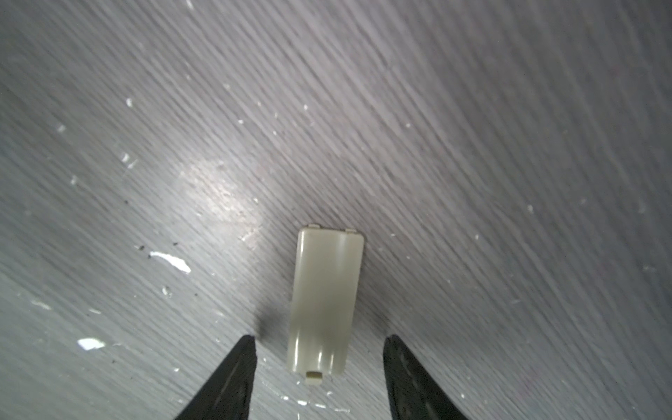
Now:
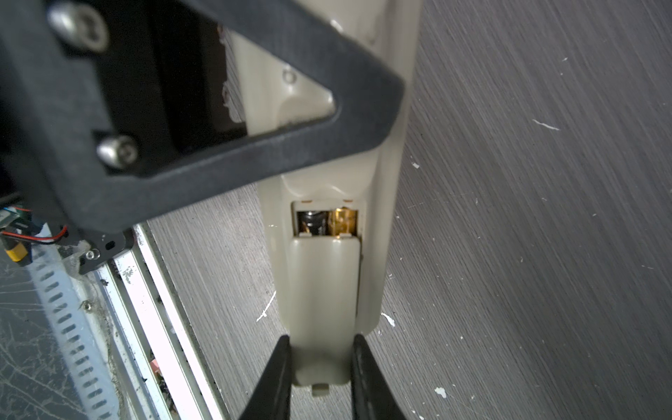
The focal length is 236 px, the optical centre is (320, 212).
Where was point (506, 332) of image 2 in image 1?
[441, 212]
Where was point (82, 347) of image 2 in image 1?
out of view
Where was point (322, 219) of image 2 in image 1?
moved
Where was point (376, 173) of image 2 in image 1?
moved
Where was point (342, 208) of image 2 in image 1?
moved
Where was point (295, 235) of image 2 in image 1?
moved
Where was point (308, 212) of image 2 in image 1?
moved
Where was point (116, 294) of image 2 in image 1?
out of view
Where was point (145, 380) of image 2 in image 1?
out of view
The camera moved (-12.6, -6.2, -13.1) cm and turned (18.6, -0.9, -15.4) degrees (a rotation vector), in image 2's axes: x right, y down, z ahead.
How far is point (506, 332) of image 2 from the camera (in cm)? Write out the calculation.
Match in image 1: (441, 212)
Lens distortion: small, but non-square pixels can throw off triangulation
Depth by eye ≈ 20.8 cm
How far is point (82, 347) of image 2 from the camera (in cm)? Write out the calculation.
Match in image 1: out of view, so can't triangulate
Depth by eye ≈ 23.7 cm
